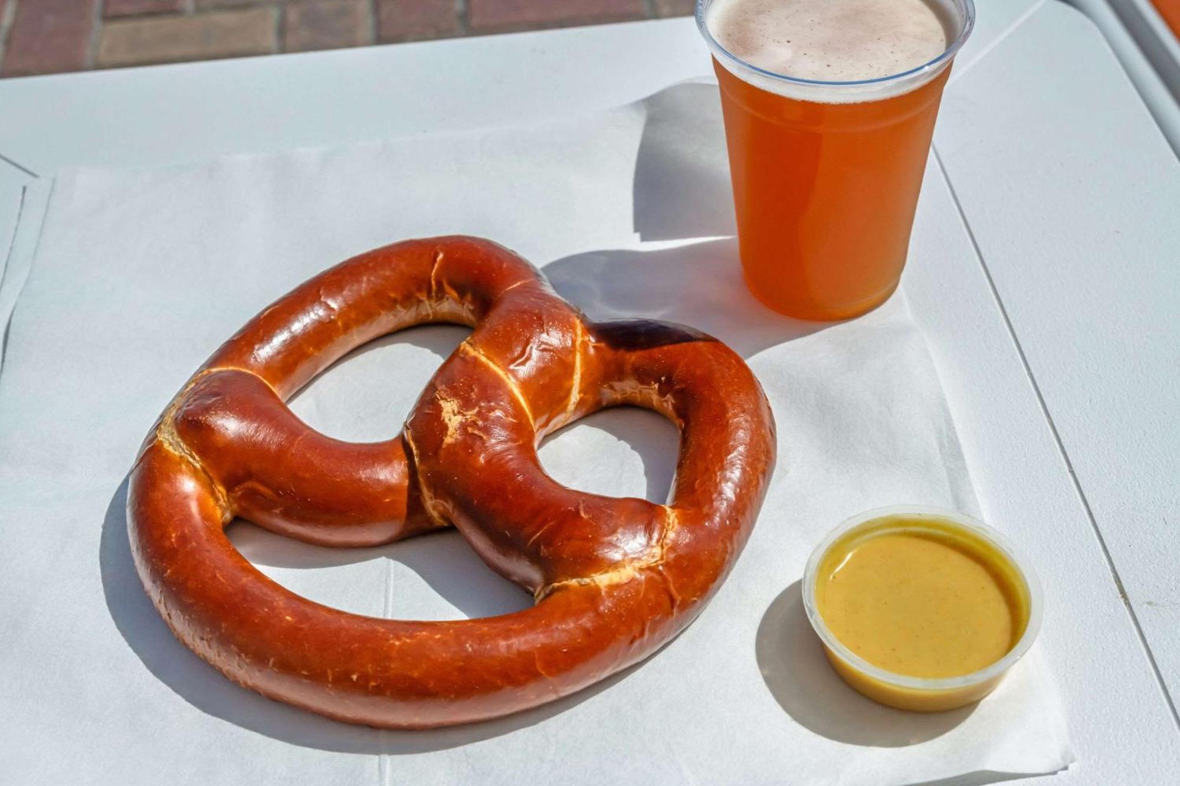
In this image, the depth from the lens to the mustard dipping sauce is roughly 0.54 meters.
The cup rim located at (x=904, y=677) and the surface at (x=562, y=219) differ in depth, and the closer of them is the cup rim located at (x=904, y=677).
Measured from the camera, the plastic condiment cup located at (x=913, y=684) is 0.52 meters away.
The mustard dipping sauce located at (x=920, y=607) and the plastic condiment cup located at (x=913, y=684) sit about 0.03 meters from each other.
